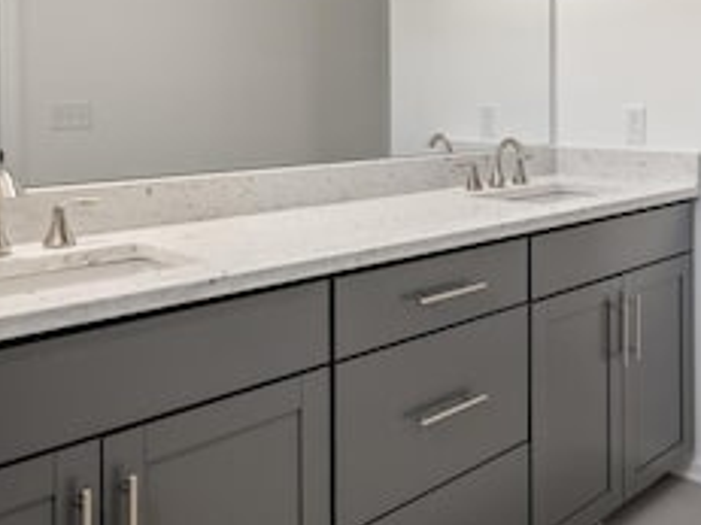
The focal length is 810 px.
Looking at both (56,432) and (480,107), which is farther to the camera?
(480,107)

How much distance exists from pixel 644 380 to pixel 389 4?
1.29m

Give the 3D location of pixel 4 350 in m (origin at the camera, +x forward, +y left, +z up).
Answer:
(1.22, 0.42, -0.10)

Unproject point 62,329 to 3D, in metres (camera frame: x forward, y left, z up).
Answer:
(1.25, 0.37, -0.07)

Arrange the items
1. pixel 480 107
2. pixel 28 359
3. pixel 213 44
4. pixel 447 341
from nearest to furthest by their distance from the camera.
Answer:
pixel 28 359 → pixel 447 341 → pixel 213 44 → pixel 480 107

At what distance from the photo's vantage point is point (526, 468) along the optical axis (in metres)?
1.90

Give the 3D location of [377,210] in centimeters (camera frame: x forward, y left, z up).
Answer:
(212, -8, 14)

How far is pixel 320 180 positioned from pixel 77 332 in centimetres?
104

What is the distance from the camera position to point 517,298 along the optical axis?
1819mm

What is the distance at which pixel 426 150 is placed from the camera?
249 cm

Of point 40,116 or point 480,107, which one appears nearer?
point 40,116

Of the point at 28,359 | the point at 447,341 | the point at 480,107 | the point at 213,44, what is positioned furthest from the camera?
the point at 480,107

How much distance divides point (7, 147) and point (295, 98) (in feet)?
2.19

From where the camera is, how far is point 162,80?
6.35 feet

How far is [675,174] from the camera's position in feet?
7.46

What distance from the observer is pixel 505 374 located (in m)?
1.82

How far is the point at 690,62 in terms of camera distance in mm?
2205

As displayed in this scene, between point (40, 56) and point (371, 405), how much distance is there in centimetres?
97

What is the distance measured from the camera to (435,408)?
169 centimetres

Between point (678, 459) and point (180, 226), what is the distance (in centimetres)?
154

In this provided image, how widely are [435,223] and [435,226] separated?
7 centimetres

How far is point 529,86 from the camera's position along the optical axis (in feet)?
8.57
